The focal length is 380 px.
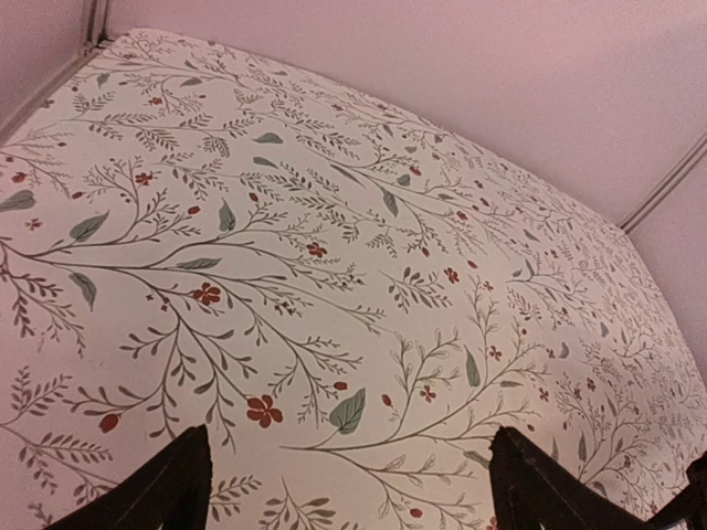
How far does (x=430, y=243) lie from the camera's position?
34.2 centimetres

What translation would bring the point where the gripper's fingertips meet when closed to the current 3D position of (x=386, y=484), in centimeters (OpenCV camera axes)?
(1.9, 7.2, 8.9)

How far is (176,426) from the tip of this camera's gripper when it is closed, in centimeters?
10.9

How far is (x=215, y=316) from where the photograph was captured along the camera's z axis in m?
0.204

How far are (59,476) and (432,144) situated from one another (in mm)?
522

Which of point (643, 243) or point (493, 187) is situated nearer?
point (493, 187)

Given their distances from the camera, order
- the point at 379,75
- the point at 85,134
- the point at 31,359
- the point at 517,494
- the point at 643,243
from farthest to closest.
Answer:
the point at 643,243
the point at 379,75
the point at 85,134
the point at 31,359
the point at 517,494

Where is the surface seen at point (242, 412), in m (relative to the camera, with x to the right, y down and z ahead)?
(-0.055, 0.078, 0.177)

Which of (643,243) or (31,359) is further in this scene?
(643,243)

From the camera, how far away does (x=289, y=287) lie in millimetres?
241

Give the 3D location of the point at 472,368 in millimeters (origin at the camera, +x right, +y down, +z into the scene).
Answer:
(92, 81, 266)

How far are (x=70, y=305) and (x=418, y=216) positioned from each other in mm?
300

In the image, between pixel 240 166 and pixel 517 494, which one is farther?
pixel 240 166

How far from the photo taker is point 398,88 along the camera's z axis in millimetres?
522

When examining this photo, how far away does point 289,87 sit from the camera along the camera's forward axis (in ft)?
1.394

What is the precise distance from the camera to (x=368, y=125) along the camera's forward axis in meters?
0.444

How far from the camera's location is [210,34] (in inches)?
16.65

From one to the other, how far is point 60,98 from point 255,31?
0.914 ft

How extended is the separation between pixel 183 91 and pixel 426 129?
34.3 cm

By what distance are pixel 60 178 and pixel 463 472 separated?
0.334m

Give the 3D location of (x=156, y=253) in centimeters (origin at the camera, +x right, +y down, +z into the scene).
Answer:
(-11.9, -0.4, 21.0)

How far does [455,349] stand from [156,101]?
1.116ft

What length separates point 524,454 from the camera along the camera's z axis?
7.5cm

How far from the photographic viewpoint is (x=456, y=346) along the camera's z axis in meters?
0.273

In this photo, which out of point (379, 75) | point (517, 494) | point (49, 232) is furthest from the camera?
point (379, 75)

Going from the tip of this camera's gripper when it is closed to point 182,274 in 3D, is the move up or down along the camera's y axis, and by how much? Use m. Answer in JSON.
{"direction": "up", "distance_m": 0.043}

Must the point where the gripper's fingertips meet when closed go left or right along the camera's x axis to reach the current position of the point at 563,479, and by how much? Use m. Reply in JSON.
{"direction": "right", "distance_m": 0.046}
